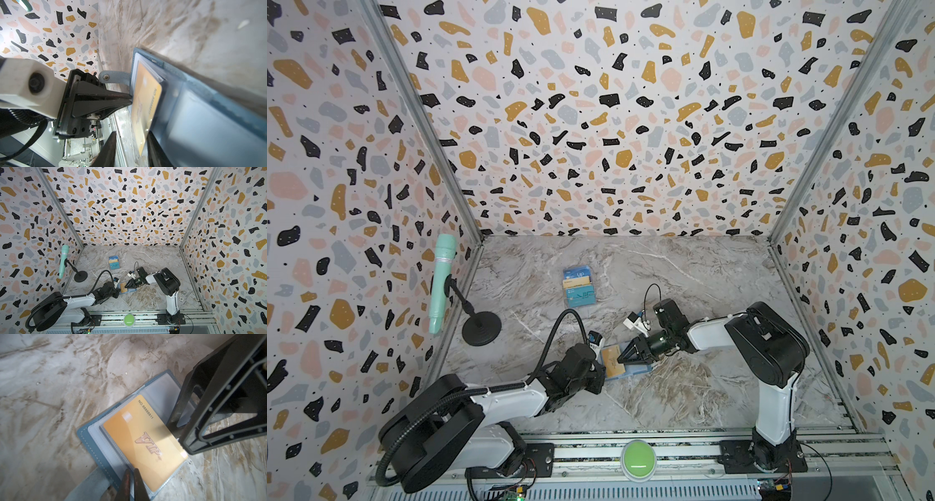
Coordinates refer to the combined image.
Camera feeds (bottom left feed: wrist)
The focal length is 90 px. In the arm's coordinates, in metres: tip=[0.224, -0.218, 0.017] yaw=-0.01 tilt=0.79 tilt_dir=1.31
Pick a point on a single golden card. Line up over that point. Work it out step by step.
Single golden card: at (144, 443)
Where the gripper would land: (128, 474)
Gap right in the picture ≈ 0.014 m
Gap up in the picture ≈ 0.029 m
Picture right, in the arm's axes = (cos(yaw), sin(yaw)) = (cos(-0.01), sin(-0.01)) = (1.000, -0.010)
Picture up, in the arm's axes = (-sin(yaw), cos(yaw)) = (0.010, 1.000)
Move = gap right × picture right + gap up × picture up = 0.014 × (1.000, -0.010) + 0.029 × (0.010, 1.000) = (0.014, 0.029) m
Goal = tip + move = (0.224, -0.218) + (0.014, 0.029) = (0.238, -0.189) m
Length of the move = √(0.014² + 0.029²) = 0.032 m
Already lined up (within 0.02 m)? 0.032 ≥ 0.02, so no
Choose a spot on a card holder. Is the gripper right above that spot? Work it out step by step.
Card holder: at (92, 443)
Where the gripper would land: (128, 474)
Gap right in the picture ≈ -0.040 m
Gap up in the picture ≈ 0.030 m
Picture right, in the arm's axes = (cos(yaw), sin(yaw)) = (cos(-0.01), sin(-0.01)) = (1.000, -0.010)
Picture up, in the arm's axes = (-sin(yaw), cos(yaw)) = (0.010, 1.000)
Move = gap right × picture right + gap up × picture up = -0.040 × (1.000, -0.010) + 0.030 × (0.010, 1.000) = (-0.040, 0.030) m
Goal = tip + move = (0.224, -0.218) + (-0.040, 0.030) = (0.184, -0.188) m
Length of the move = √((-0.040)² + 0.030²) = 0.050 m
Lined up (within 0.02 m)? 0.050 ≥ 0.02, so no
